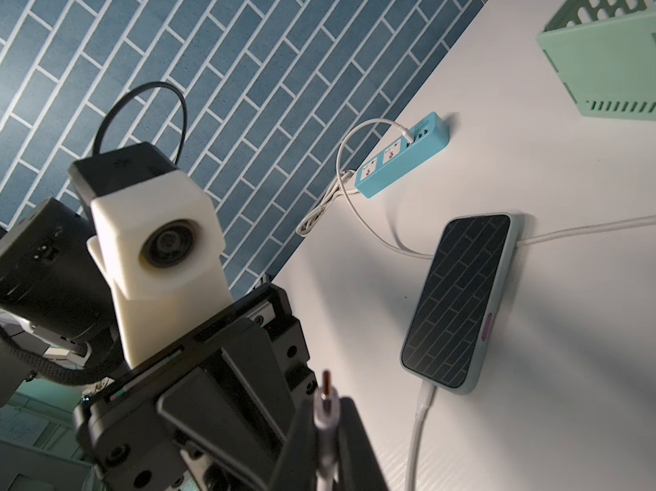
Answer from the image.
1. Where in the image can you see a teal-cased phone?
461,296
